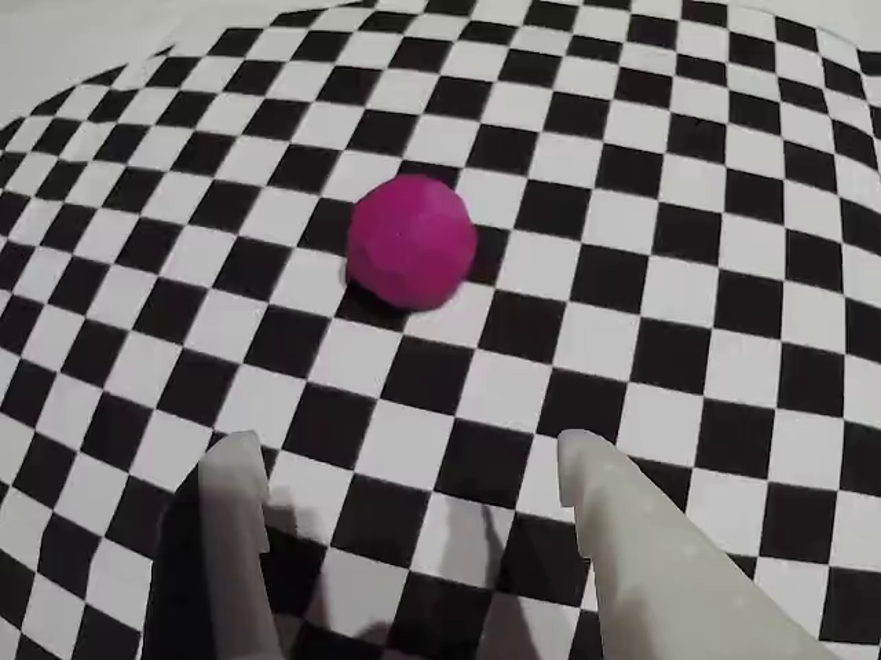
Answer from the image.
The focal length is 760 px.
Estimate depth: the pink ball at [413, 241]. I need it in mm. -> 180 mm.
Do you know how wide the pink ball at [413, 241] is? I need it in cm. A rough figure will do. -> Something like 3 cm.
